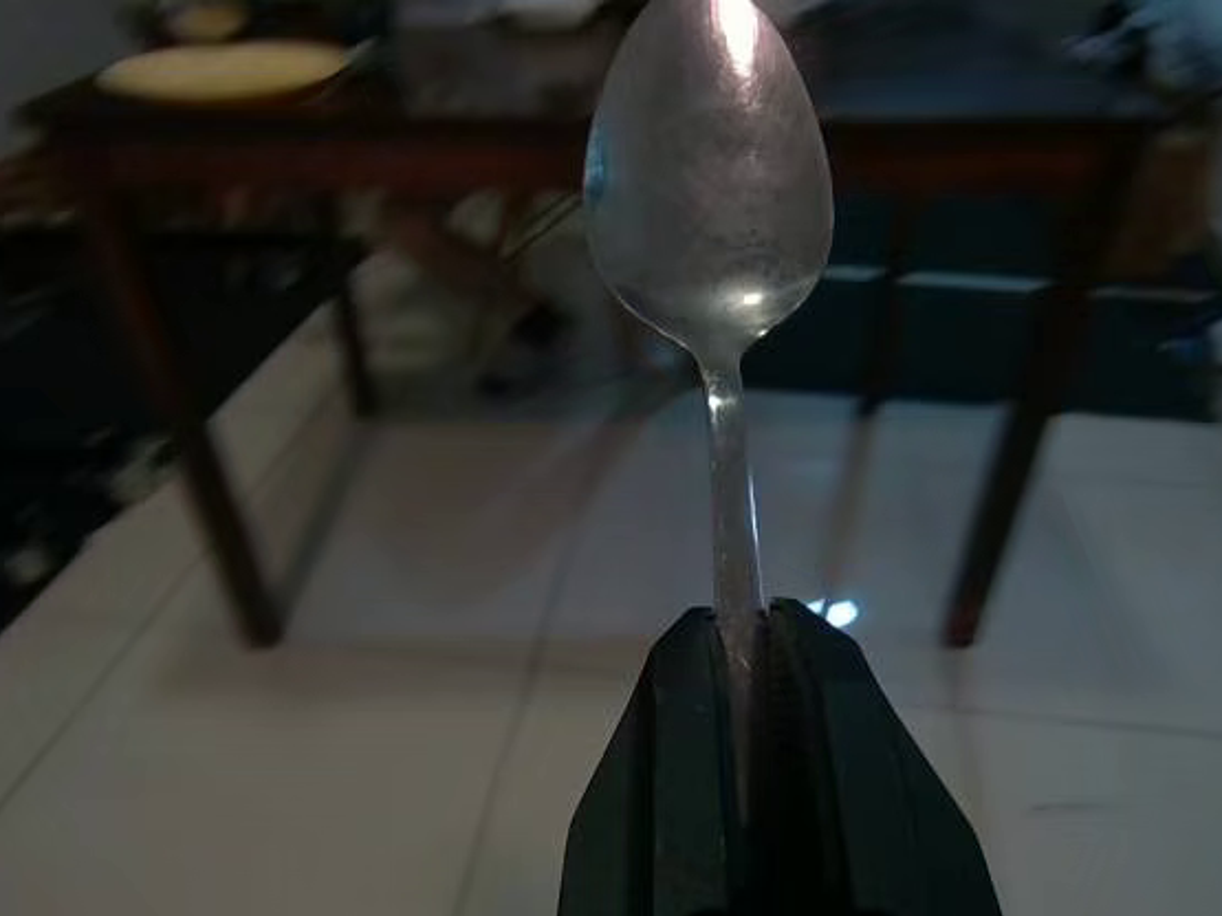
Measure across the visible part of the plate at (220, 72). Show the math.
True span: about 22.8 cm
Edges: (97, 79), (344, 67)
Apparent span = sqrt((344 - 97)^2 + (79 - 67)^2) = 247 px
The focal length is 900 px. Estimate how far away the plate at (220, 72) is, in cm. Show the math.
Depth = focal length * true span / apparent span = 900 * 22.8 / 247 = 83.1 cm
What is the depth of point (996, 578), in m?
1.07
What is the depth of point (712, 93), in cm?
12.9
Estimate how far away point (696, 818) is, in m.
0.07
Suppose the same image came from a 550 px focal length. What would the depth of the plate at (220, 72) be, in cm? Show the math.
Depth = focal length * true span / apparent span = 550 * 22.8 / 247 = 50.8 cm
